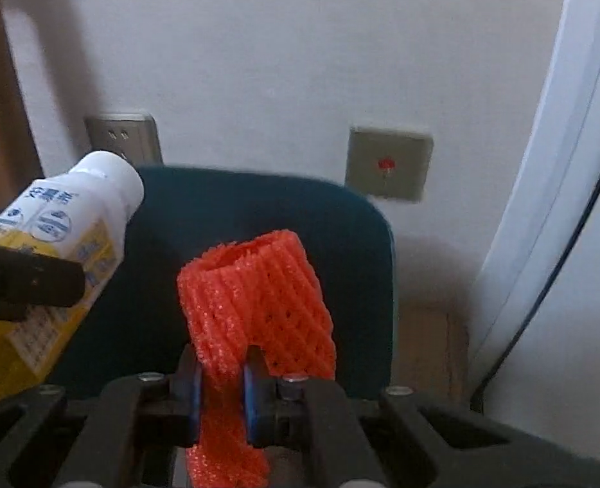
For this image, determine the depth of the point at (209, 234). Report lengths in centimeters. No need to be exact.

Its depth is about 38 centimeters.

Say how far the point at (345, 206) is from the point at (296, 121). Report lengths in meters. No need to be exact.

It comes to 0.18 meters.

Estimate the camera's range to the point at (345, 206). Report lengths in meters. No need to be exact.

Its depth is about 0.33 meters.

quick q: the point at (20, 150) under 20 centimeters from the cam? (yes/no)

No

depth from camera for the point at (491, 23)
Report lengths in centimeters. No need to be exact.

Somewhere near 38 centimeters.

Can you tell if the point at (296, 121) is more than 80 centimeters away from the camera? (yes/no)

No

